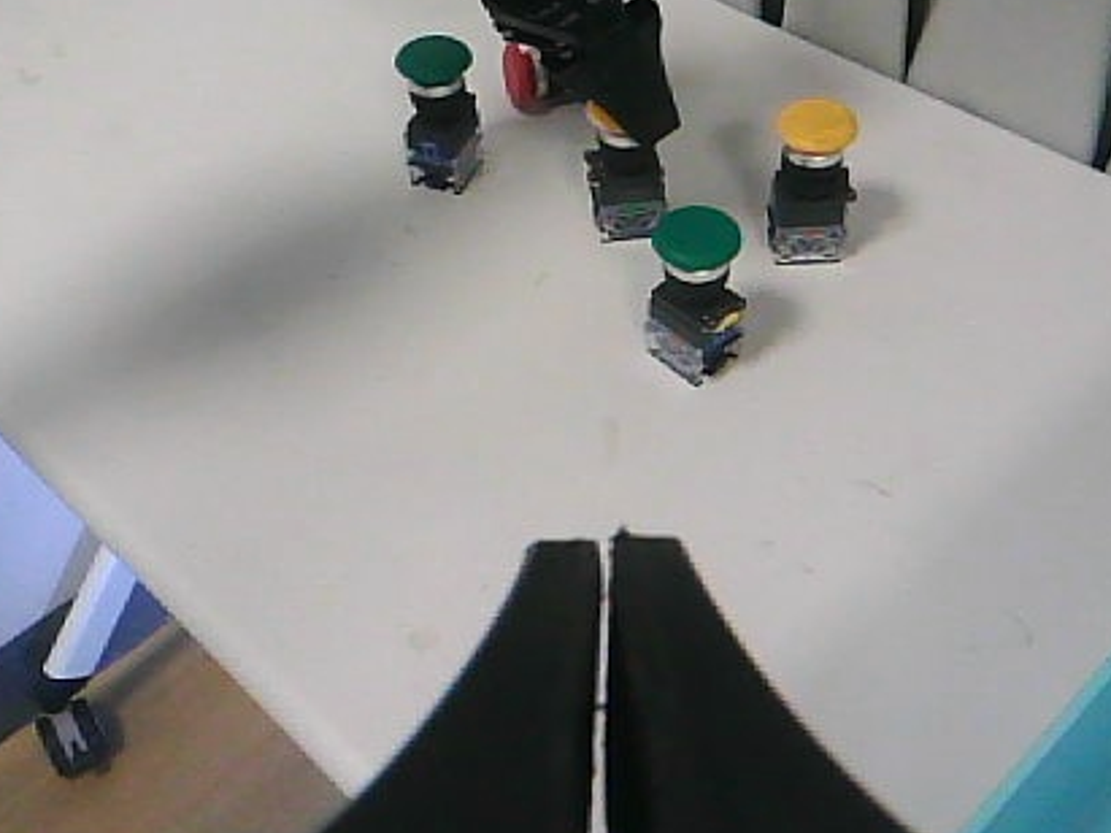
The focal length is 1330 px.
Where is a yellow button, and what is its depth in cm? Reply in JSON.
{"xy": [815, 128], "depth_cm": 61.9}
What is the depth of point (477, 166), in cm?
72.2
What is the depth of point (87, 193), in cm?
71.7
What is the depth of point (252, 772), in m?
1.252
